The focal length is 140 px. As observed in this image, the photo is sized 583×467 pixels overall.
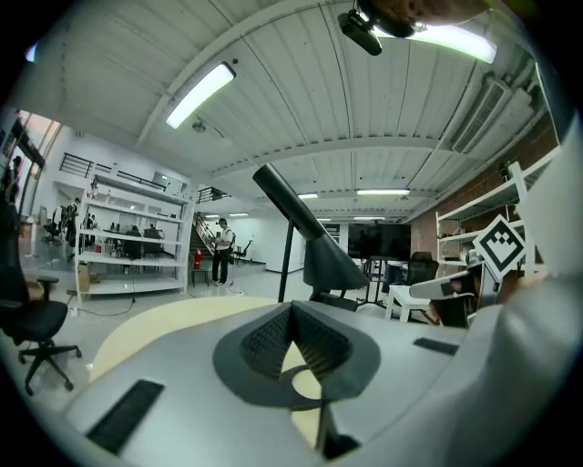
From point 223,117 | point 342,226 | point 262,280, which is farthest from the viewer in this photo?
point 342,226

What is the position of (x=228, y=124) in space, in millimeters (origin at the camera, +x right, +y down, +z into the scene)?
(-982, -1696, 1715)

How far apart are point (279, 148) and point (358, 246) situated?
2.440 m

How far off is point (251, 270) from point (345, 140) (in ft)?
16.141

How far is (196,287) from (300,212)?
3.396 metres

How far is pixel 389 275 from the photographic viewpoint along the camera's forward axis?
2.592m

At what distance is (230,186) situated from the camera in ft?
12.688

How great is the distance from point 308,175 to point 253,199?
2366mm

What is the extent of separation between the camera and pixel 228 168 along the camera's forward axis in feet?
9.626

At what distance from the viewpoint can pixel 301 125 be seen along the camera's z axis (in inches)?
68.79

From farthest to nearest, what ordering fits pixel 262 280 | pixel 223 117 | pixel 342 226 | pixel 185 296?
pixel 342 226 → pixel 262 280 → pixel 185 296 → pixel 223 117

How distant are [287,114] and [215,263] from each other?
3418 mm

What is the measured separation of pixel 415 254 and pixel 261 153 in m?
3.333

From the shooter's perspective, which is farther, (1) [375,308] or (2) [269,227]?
(2) [269,227]

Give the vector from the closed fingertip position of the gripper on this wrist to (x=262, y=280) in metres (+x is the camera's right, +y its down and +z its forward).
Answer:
(-0.922, 1.483, 4.160)

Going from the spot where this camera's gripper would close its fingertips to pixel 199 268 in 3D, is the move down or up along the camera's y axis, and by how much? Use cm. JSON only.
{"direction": "down", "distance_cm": 75.6}

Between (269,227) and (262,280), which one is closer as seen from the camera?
(262,280)

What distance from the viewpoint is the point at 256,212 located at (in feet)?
18.765

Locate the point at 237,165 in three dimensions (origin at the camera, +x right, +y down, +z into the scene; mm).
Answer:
(-1216, -1526, 2821)

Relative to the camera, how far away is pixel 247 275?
4.758m

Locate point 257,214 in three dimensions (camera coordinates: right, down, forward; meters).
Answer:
(-1.434, -0.772, 5.722)

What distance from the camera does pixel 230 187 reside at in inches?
152.53

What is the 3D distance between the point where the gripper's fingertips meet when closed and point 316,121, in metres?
2.283

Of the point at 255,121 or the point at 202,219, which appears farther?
the point at 202,219

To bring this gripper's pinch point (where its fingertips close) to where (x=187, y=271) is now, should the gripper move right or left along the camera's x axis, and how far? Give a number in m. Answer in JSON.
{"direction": "left", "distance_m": 2.283}

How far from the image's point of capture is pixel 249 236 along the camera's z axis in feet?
19.098

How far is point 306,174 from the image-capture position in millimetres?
3225
